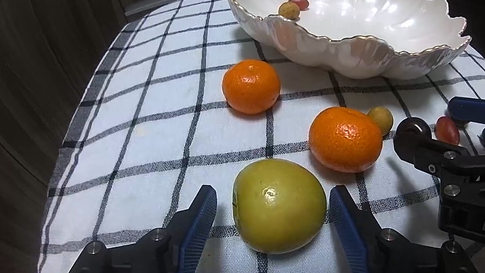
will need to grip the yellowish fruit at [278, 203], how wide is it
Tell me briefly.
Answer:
Width-wise, the yellowish fruit at [278, 203] comes in at 43mm.
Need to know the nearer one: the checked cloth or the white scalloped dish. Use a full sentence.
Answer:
Of the white scalloped dish and the checked cloth, the one nearer the lens is the checked cloth.
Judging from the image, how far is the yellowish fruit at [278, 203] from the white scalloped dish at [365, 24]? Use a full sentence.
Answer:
distance from the yellowish fruit at [278, 203] to the white scalloped dish at [365, 24] is roughly 278mm
